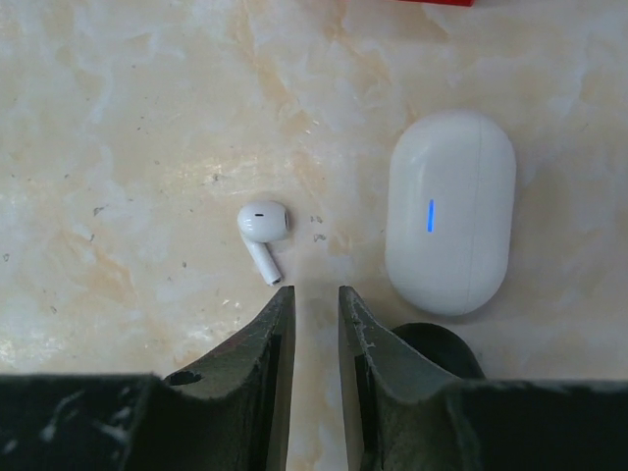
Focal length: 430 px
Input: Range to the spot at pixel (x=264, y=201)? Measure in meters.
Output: 0.155
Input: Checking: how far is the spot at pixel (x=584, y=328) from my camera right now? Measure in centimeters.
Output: 15.0
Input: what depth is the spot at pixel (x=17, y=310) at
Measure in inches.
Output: 7.1
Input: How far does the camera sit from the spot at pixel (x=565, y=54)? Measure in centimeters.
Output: 14.0
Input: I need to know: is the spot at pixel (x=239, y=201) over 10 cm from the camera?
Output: yes
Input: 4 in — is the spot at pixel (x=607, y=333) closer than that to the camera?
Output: no
